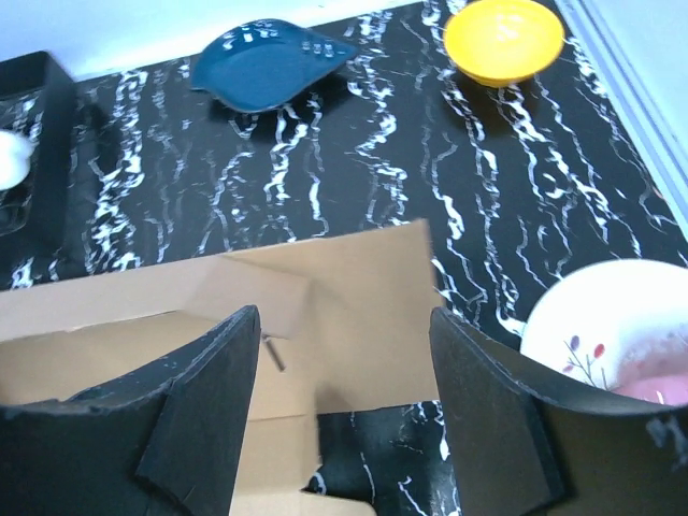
In the photo, does the white plate @ (602,323) appear to the left of the hand?
Answer: No
Robot, how far forward along the approach axis is the white plate @ (602,323) from your fingertips?
Answer: 4.5 in more.
